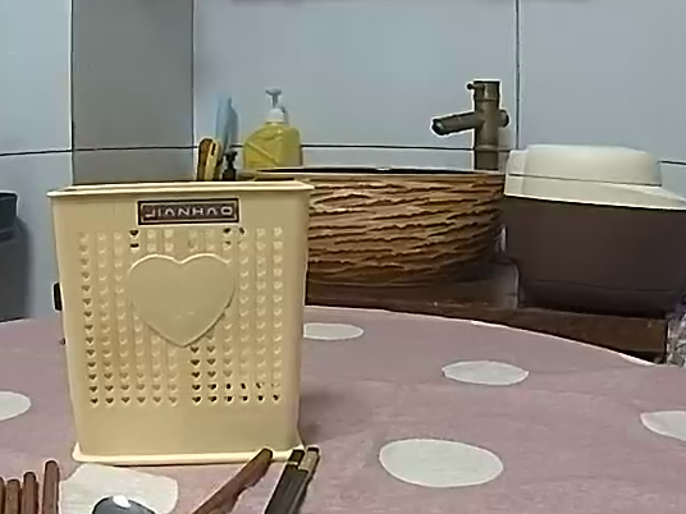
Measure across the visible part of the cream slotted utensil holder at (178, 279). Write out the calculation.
Real size ≈ 12.9 cm
Edge pixels: (65, 325), (301, 320)
Size in pixels = √((301 - 65)² + (325 - 320)²) = 236 px
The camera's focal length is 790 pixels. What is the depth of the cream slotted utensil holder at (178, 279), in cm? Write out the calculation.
Distance = focal length × real size / size in pixels = 790 × 12.9 / 236 = 43.2 cm
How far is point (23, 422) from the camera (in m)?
0.505
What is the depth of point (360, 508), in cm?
38.7
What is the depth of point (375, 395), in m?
0.563
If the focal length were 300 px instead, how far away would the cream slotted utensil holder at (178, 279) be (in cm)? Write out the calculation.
Distance = focal length × real size / size in pixels = 300 × 12.9 / 236 = 16.4 cm
